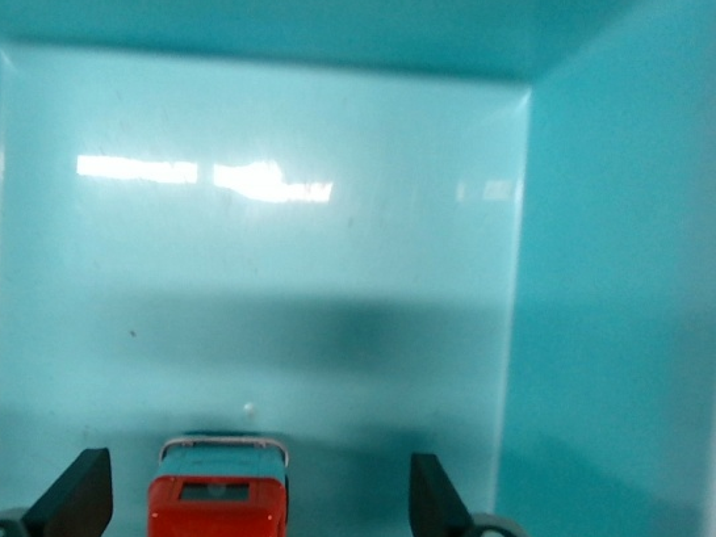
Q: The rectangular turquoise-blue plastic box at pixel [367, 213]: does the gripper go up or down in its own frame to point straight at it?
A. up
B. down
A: A. up
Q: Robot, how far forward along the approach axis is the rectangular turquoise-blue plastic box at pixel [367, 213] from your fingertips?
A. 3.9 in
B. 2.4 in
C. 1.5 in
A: B. 2.4 in
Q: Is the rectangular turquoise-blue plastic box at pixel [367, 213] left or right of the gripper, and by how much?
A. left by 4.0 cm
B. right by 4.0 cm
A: B. right by 4.0 cm
